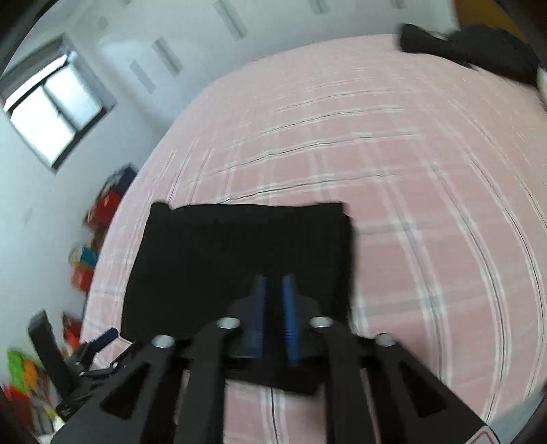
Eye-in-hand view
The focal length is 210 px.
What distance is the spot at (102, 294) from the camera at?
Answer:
Roughly 29.9 cm from the viewpoint.
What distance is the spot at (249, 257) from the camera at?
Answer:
Roughly 21.1 cm from the viewpoint.
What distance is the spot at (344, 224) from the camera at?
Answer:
Roughly 19.2 cm from the viewpoint.
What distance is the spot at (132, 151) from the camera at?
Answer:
Roughly 210.5 cm from the viewpoint.
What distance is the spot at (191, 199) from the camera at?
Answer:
Roughly 32.7 cm from the viewpoint.
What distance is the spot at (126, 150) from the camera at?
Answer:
Roughly 202.7 cm from the viewpoint.
